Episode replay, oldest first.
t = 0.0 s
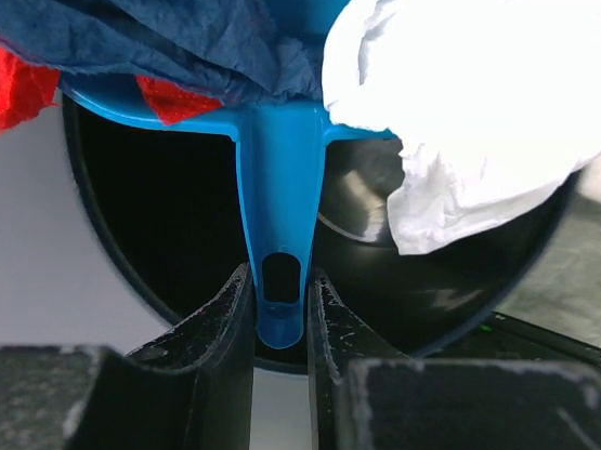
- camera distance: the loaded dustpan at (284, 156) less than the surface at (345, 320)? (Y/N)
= N
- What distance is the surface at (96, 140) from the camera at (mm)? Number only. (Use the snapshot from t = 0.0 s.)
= 213
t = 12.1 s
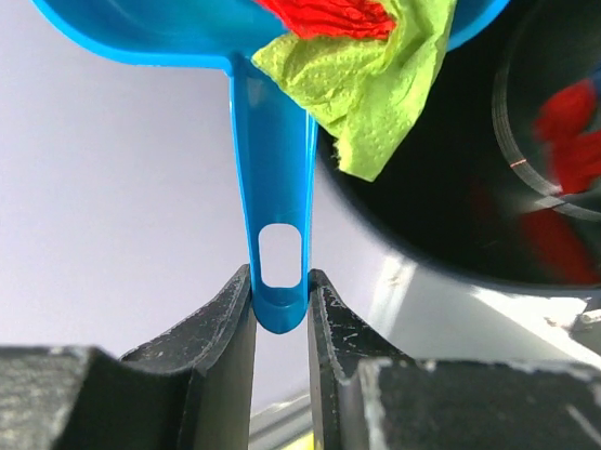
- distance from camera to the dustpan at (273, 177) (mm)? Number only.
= 113
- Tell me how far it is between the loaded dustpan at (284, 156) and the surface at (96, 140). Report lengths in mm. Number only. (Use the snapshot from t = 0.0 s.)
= 134
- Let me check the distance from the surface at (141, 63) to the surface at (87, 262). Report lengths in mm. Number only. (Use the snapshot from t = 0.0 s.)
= 256
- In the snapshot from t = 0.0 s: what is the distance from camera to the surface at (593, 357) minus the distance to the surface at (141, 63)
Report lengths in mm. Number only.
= 266
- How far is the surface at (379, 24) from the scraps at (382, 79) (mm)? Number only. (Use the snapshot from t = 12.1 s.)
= 11
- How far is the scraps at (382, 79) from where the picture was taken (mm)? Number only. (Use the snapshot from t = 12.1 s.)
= 93
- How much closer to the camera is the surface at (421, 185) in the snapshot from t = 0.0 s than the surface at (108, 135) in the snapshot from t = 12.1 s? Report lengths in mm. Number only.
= 136
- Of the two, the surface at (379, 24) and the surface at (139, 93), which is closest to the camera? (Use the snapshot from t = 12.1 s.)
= surface at (379, 24)
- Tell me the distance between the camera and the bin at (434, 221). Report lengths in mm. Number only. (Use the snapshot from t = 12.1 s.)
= 225
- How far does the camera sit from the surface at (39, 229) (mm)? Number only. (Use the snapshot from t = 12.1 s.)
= 238
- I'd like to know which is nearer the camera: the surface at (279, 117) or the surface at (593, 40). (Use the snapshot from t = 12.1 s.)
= surface at (279, 117)
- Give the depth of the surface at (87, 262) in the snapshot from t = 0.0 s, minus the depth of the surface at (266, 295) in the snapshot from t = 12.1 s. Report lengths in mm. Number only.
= 203
